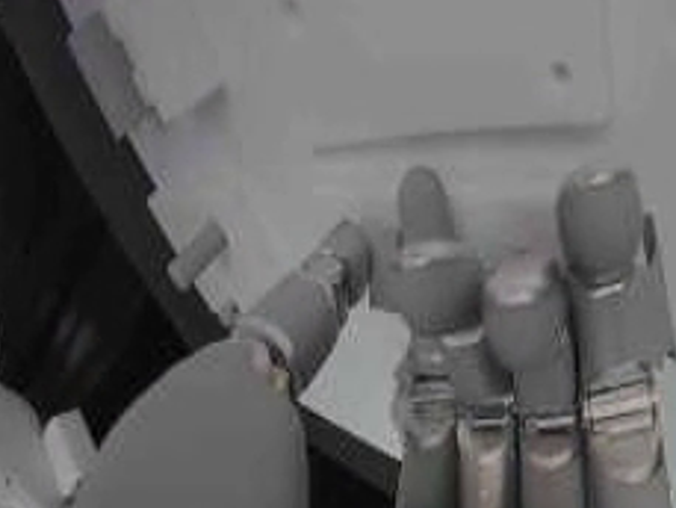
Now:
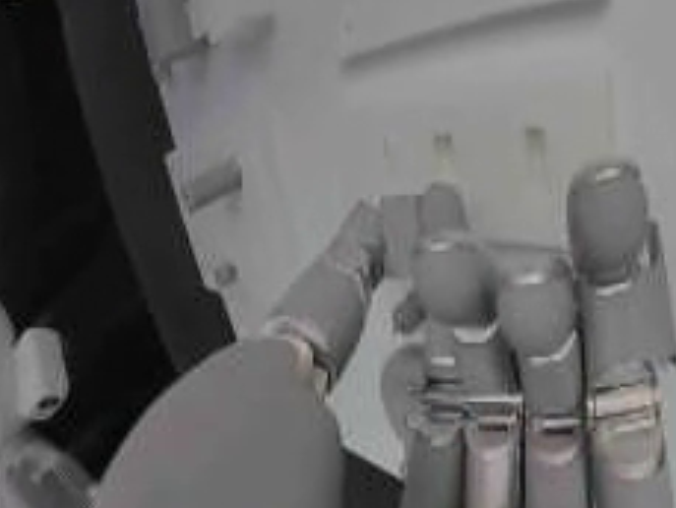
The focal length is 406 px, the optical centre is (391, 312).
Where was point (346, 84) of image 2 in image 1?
[316, 164]
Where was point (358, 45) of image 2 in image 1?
[322, 138]
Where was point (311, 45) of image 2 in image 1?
[271, 121]
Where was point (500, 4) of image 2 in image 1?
[480, 121]
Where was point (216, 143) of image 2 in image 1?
[194, 202]
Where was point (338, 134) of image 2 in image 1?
[316, 209]
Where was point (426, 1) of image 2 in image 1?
[391, 105]
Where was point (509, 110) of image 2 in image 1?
[496, 227]
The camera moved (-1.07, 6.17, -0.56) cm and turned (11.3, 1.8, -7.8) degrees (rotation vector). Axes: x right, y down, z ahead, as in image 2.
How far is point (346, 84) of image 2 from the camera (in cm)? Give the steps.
In image 1: (316, 164)
Lens distortion: too large to triangulate
Depth ≈ 17.1 cm
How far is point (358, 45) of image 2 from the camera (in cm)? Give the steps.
In image 1: (322, 138)
Lens distortion: too large to triangulate
Depth ≈ 15.2 cm
